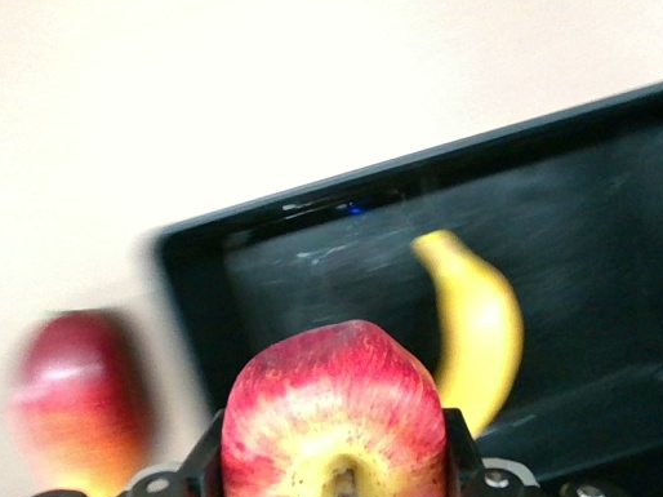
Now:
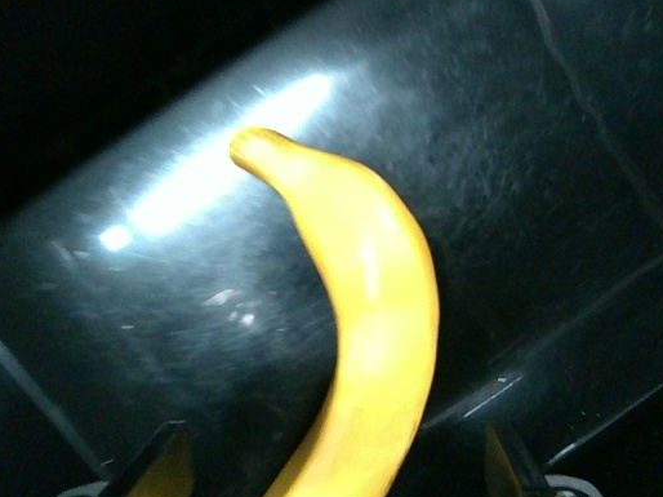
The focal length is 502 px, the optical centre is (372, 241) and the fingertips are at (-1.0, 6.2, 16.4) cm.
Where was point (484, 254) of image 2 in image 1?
[542, 340]
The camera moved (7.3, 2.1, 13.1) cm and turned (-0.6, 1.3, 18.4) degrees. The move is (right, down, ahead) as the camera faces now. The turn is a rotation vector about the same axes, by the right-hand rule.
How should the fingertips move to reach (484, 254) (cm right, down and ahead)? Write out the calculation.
Same point in image 1: (542, 340)
Lens distortion: small
Corrected for the turn = (542, 340) rotated by (0.6, -1.3, -18.4) degrees = (551, 278)
Shift in x = 551 - 484 = 67 px
Pixels from centre = 551 - 372 = 179 px
Depth = (focal length * move right - pixels from centre * move ahead) / shift = (502 * 7.3 - 179 * 13.1) / 67 = (3664.6 - 2344.9) / 67 = 1319.7 / 67 = 19.7 cm
Right of the camera = (x - centre x) * depth / focal length = (484 - 372) * 19.7 / 502 = 4.4 cm
Down from the camera = (y - centre y) * depth / focal length = (254 - 241) * 19.7 / 502 = 0.5 cm
From the fingertips = (right, down, depth) - fingertips = (4.4, 0.5, 19.7) - (-1.0, 6.2, 16.4) = (5.4, -5.7, 3.3) cm
If I closed now, would that point be between the fingertips? no
